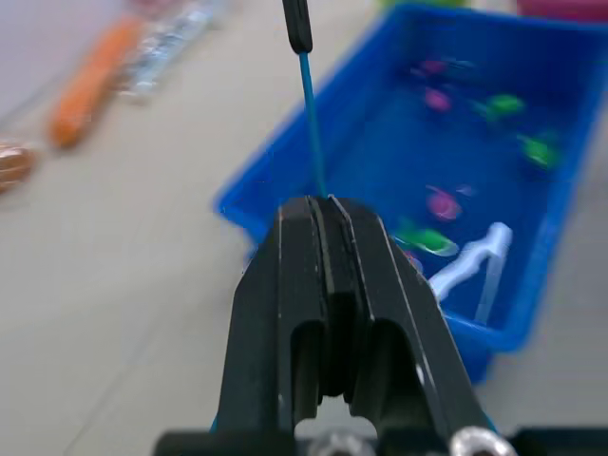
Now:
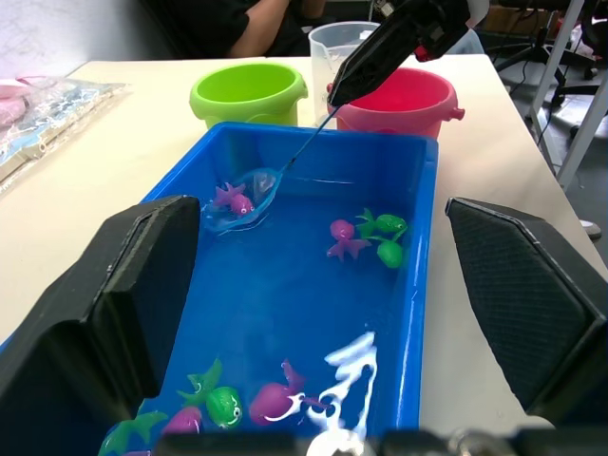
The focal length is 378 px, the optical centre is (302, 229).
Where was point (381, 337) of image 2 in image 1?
[530, 224]
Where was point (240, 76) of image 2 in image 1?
out of view
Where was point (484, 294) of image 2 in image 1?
on the gripper
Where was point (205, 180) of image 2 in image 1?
[385, 87]
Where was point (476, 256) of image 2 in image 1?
on the gripper
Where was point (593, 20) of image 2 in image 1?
out of view
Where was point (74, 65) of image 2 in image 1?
out of view
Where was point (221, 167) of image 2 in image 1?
[397, 75]
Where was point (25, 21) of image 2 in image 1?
out of view
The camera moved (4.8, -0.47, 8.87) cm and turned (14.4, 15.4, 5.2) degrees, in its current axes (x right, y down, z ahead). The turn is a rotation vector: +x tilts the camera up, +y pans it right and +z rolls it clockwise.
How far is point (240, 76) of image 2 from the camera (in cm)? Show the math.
In image 1: out of view, so can't triangulate
Depth by eye ≈ 40.4 cm
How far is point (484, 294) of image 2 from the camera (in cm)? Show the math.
In image 1: it moves with the camera, so can't triangulate
Depth by eye ≈ 8.2 cm
